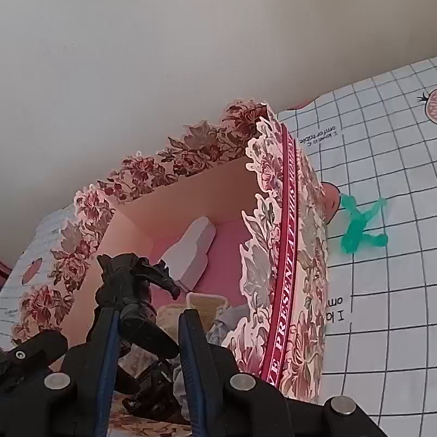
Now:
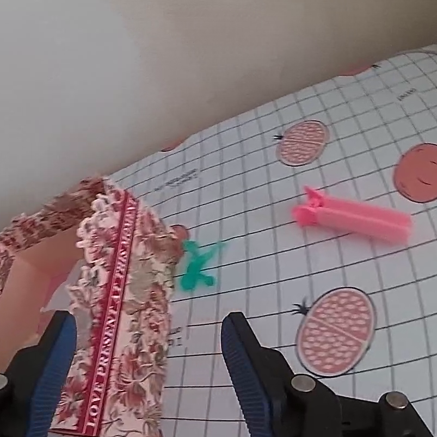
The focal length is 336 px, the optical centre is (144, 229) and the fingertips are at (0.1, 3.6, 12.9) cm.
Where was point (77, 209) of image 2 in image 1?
[214, 146]
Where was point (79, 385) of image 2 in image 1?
[257, 361]
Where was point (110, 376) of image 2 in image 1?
[287, 351]
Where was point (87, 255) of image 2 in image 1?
[260, 182]
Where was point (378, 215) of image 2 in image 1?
out of view
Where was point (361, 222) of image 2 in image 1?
out of view
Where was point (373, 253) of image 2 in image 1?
out of view
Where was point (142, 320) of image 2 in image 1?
[312, 281]
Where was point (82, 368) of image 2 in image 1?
[261, 336]
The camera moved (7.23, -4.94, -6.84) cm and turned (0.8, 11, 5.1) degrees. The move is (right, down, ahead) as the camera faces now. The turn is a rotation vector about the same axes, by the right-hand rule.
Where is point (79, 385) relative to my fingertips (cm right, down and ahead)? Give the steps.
In image 1: (257, 361)
Lens distortion: too large to triangulate
Depth ≈ 20.9 cm
Right of the camera ≈ -4.4 cm
Down from the camera ≈ 10.6 cm
Offset = (right, down, depth) - fingertips = (-4.4, 10.6, 20.9) - (0.1, 3.6, 12.9) = (-4.5, 7.0, 8.0) cm
Would closing now pinch that exact spot? no
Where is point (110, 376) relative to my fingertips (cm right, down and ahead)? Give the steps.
In image 1: (287, 351)
Lens distortion: too large to triangulate
Depth ≈ 22.9 cm
Right of the camera ≈ -2.5 cm
Down from the camera ≈ 10.7 cm
Offset = (right, down, depth) - fingertips = (-2.5, 10.7, 22.9) - (0.1, 3.6, 12.9) = (-2.6, 7.1, 10.0) cm
Would closing now pinch that exact spot? no
